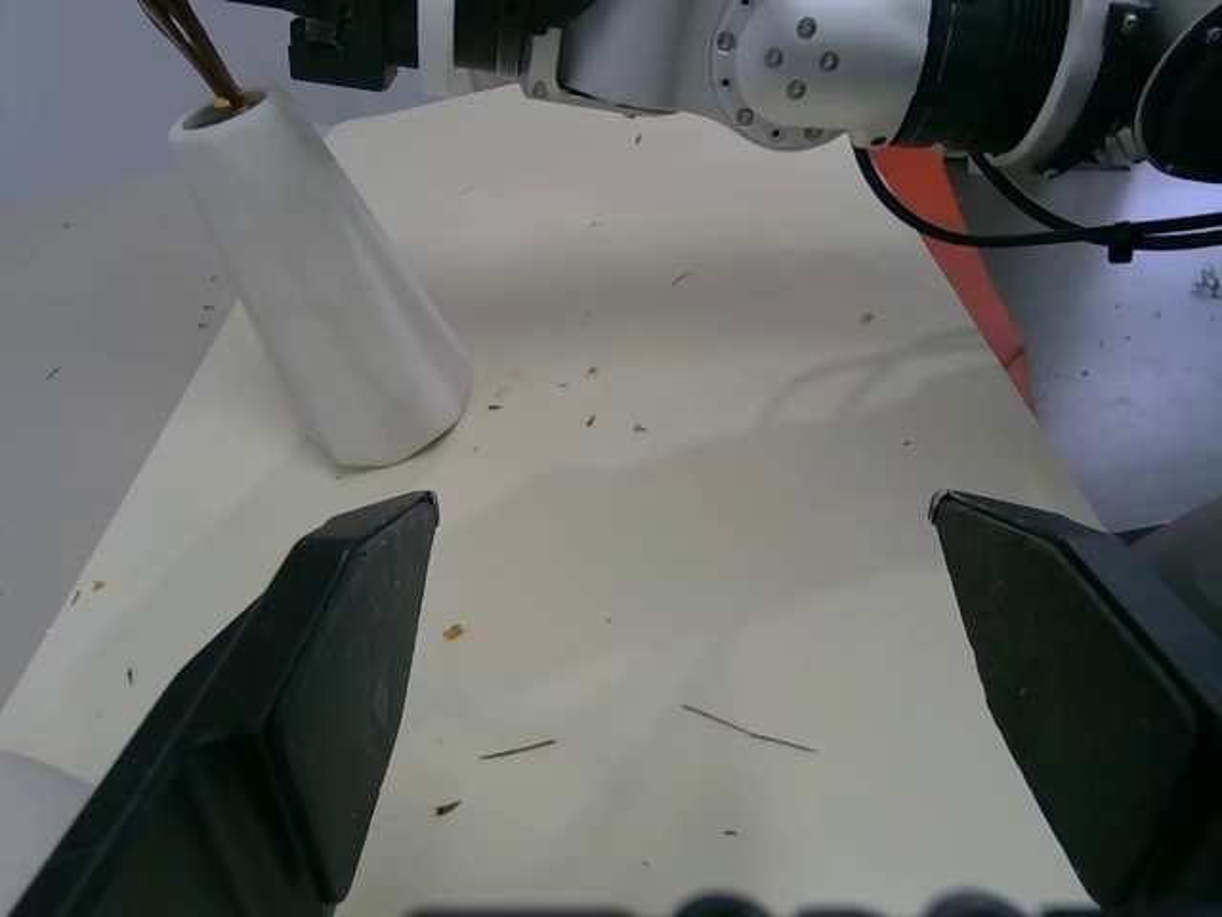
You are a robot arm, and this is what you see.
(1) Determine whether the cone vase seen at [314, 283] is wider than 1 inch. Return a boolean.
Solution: True
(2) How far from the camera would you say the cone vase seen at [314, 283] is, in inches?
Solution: 10.8 inches
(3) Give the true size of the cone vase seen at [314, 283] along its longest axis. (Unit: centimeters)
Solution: 14.3 centimeters
